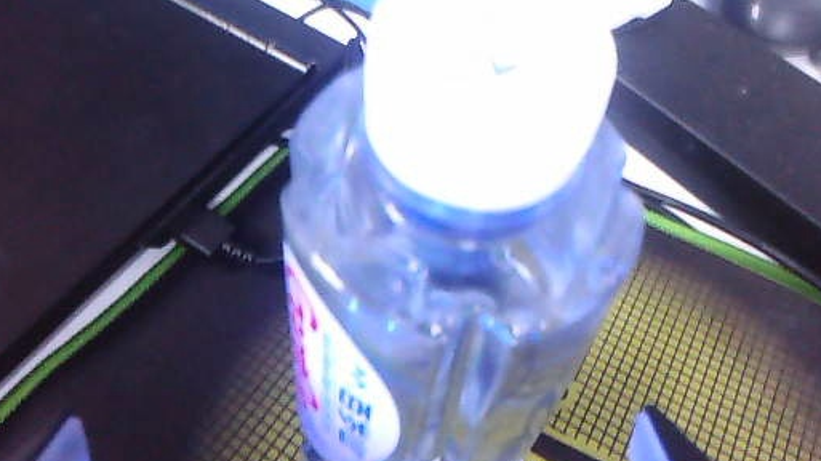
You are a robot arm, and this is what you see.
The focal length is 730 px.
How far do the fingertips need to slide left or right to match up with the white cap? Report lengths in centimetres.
right 1.6
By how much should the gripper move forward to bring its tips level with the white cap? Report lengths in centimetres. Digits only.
1.8
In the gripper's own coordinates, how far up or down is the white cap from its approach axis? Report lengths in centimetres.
up 4.2
